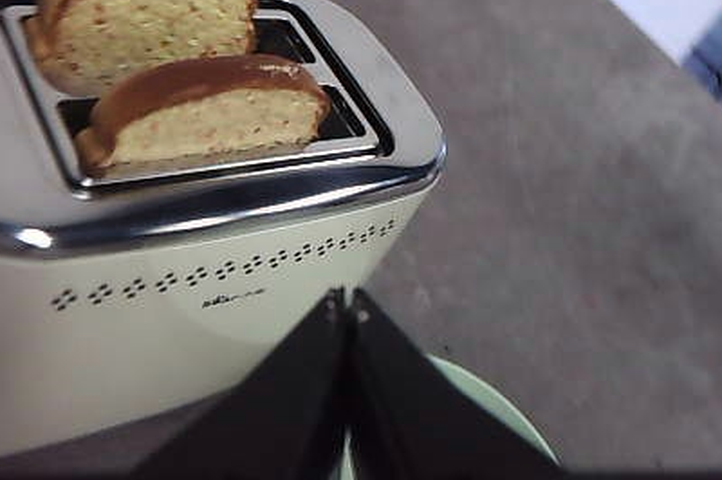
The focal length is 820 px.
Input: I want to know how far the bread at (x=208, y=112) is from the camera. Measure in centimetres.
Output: about 32.2 centimetres
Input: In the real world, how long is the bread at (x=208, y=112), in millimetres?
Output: about 98 millimetres
